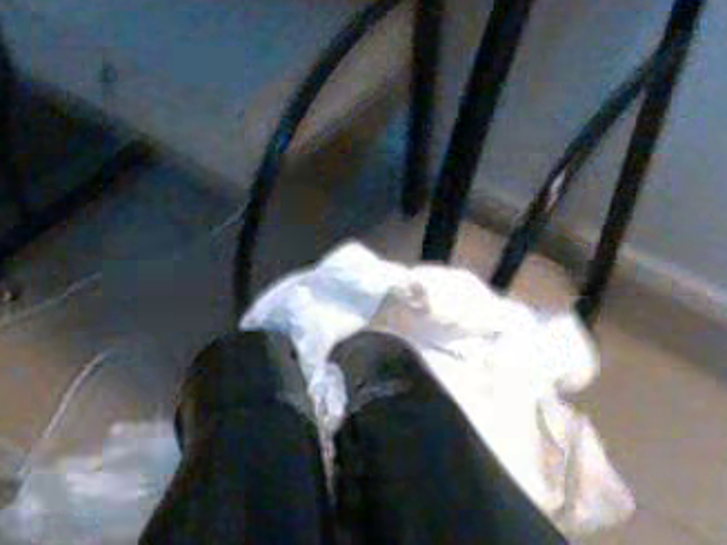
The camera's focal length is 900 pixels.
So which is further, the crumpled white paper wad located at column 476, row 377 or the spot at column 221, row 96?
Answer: spot at column 221, row 96
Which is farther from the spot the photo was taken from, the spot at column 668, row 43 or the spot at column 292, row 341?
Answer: spot at column 668, row 43
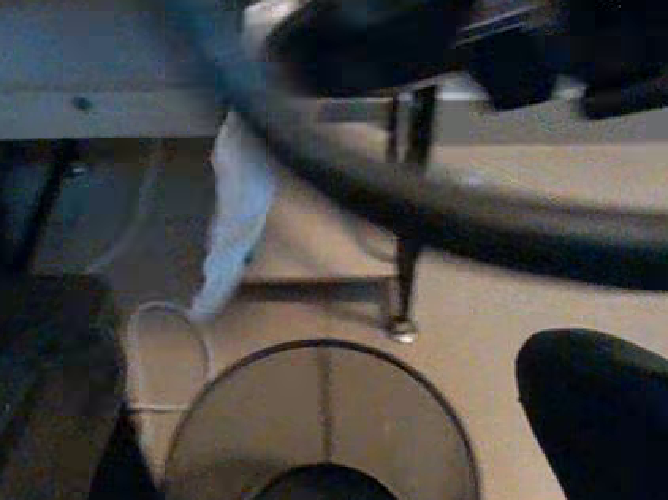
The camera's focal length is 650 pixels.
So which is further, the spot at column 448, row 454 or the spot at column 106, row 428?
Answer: spot at column 448, row 454
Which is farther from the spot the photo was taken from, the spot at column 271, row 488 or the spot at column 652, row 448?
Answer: spot at column 271, row 488
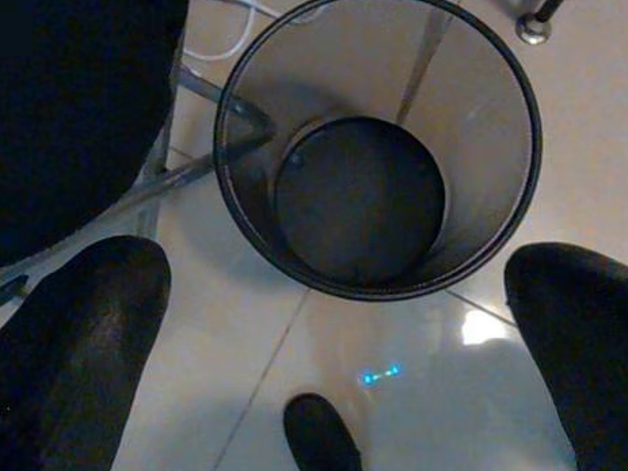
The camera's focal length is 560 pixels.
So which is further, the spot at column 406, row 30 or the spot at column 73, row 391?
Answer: spot at column 406, row 30
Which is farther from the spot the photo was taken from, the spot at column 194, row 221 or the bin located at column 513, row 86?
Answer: spot at column 194, row 221
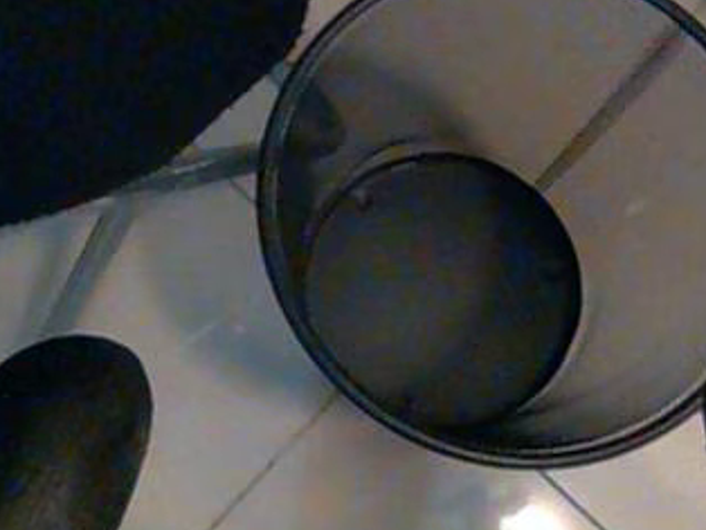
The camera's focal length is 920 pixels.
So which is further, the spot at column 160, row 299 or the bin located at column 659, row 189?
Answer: spot at column 160, row 299
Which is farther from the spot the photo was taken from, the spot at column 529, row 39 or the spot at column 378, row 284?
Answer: spot at column 378, row 284
